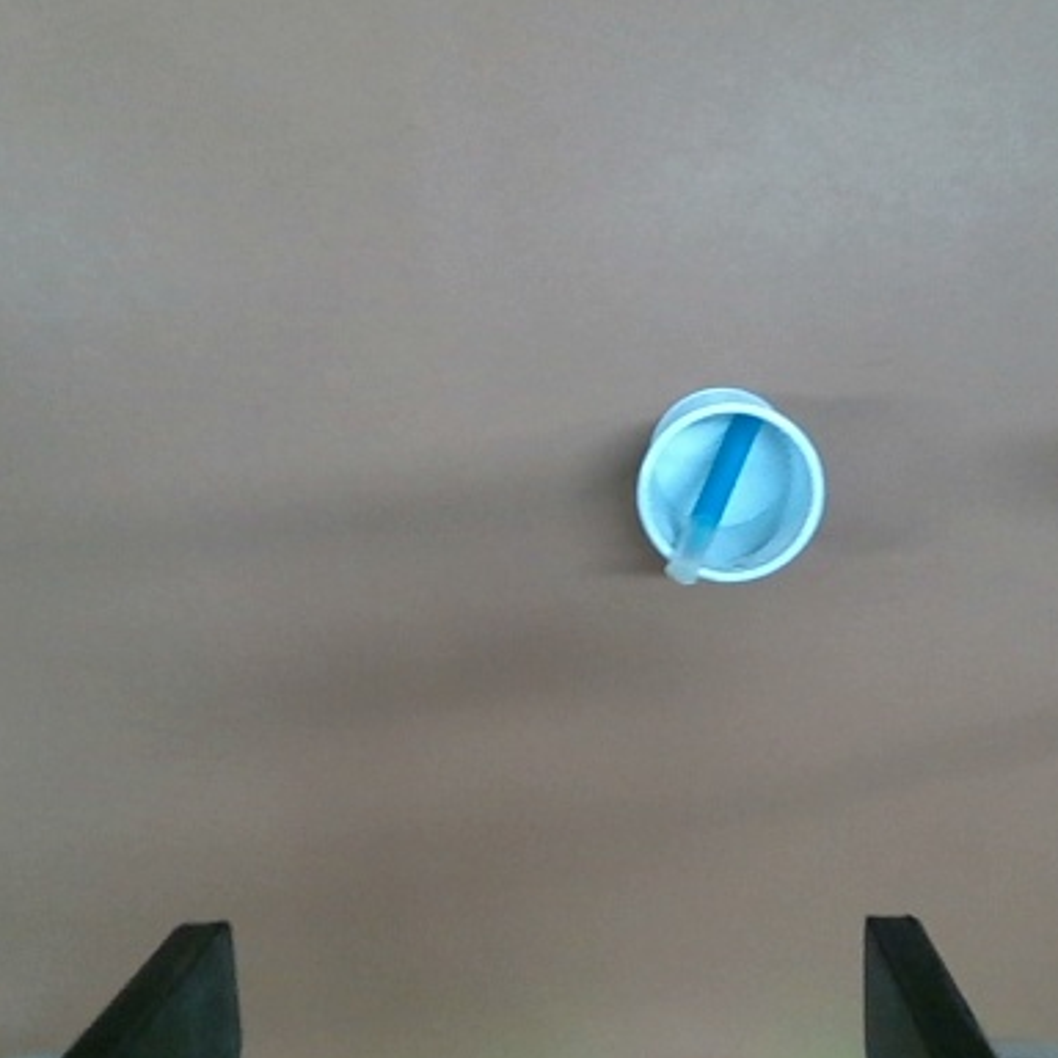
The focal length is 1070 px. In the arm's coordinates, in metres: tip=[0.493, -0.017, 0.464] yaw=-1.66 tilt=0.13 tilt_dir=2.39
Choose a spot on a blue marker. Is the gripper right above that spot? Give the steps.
Blue marker: pixel (703, 522)
Spot straight below the gripper: (652, 502)
Offset right in the picture ≈ 0.025 m
Offset up in the picture ≈ -0.011 m
Picture right, in the arm's axes = (cos(yaw), sin(yaw)) = (cos(-1.66), sin(-1.66)) = (-0.089, -0.996)
Picture up, in the arm's axes = (-sin(yaw), cos(yaw)) = (0.996, -0.089)
Move = offset right × picture right + offset up × picture up = 0.025 × (-0.089, -0.996) + (-0.011) × (0.996, -0.089) = (-0.013, -0.024) m
Target = tip + move = (0.493, -0.017) + (-0.013, -0.024) = (0.480, -0.041) m
Length of the move = √((-0.013)² + (-0.024)²) = 0.027 m
Lined up (within 0.02 m)? 0.027 ≥ 0.02, so no
